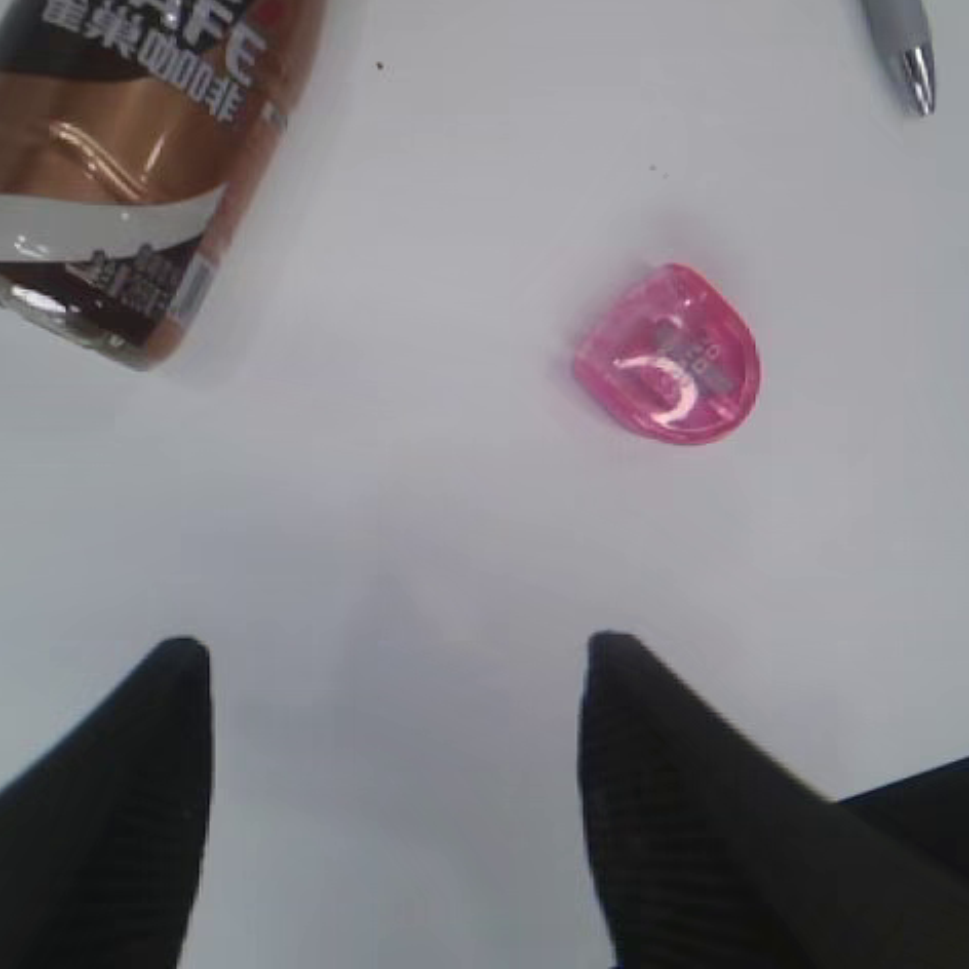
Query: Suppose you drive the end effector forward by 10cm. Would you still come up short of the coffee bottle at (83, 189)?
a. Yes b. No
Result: b.
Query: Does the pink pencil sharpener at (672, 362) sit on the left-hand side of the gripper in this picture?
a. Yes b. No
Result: b.
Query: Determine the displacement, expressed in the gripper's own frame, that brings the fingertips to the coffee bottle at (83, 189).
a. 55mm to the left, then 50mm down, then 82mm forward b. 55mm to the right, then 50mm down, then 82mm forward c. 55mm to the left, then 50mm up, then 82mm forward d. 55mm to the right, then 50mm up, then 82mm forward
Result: c.
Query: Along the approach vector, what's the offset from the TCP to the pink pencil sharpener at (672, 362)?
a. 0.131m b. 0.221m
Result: a.
